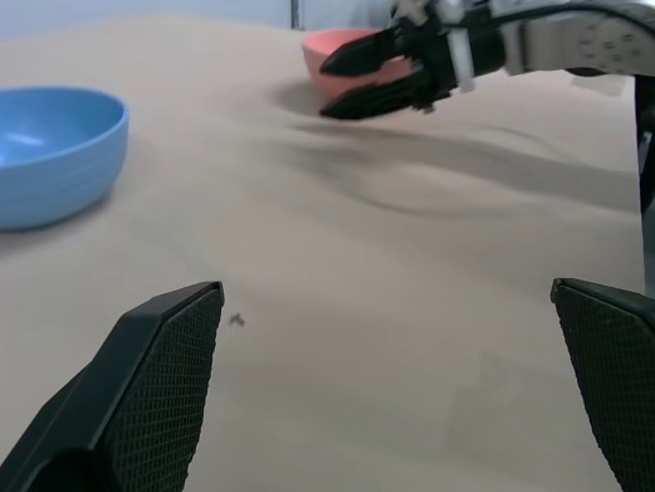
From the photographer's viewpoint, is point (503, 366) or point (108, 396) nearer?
point (108, 396)

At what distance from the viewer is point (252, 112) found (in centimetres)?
47.3

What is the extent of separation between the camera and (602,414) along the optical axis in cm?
8.2

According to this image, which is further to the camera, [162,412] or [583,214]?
[583,214]

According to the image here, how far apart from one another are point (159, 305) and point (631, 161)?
1.455 ft

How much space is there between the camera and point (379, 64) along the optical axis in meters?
0.40

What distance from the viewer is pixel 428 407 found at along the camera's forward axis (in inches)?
7.79

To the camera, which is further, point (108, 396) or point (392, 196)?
point (392, 196)

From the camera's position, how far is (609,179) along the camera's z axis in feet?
1.25

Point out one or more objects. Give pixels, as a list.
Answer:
- blue bowl (23, 152)

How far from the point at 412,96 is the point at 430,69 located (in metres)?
0.03

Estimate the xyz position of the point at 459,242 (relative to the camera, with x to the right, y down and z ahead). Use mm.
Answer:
(81, -2, 302)

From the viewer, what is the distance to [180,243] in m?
0.29

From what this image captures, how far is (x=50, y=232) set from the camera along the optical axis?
29.7 centimetres

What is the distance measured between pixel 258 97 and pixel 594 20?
1.016ft

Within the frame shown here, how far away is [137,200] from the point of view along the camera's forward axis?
328 millimetres

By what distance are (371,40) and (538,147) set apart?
0.17 m

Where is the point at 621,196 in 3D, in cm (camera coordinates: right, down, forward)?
(21.8, -3.6, 35.8)
